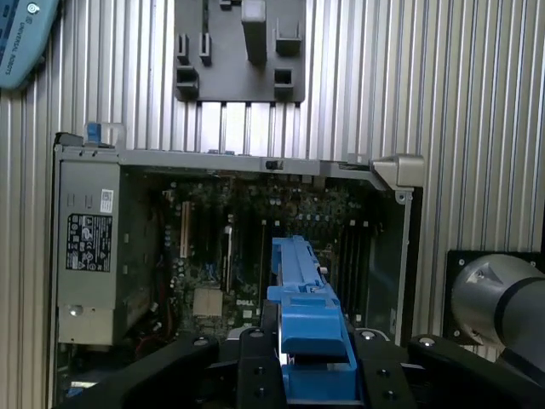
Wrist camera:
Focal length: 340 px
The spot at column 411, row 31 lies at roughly 55.5 cm from the camera.
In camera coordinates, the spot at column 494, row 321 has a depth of 47.5 cm.
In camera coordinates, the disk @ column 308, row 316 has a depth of 11.7 cm.
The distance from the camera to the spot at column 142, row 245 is 45.8 cm.
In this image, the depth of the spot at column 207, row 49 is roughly 51.3 cm.
